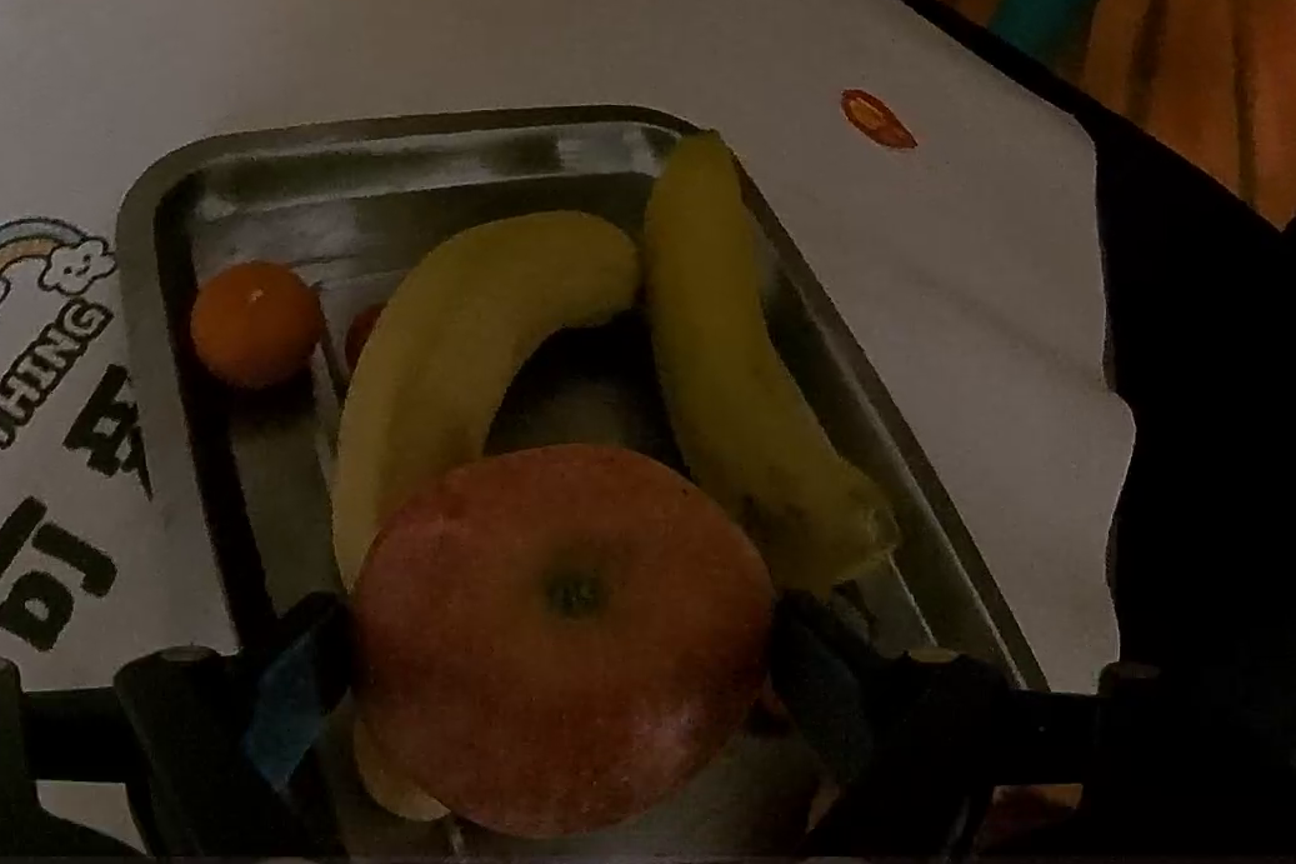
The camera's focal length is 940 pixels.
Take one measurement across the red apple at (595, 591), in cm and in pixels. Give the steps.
Physical span ≈ 6.4 cm
Opposite edges: (409, 778), (698, 489)
Span in pixels = √((698 - 409)² + (778 - 489)²) = 409 px
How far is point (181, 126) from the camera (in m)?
0.283
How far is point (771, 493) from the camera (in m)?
0.215
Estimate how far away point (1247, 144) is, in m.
0.636
